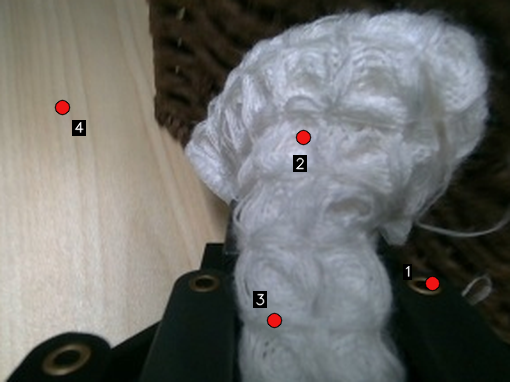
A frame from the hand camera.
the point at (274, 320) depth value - 6.4 cm
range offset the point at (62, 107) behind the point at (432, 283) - 6.7 cm
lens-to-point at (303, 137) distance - 7.0 cm
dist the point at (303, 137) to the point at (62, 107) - 10.9 cm
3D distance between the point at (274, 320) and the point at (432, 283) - 3.3 cm
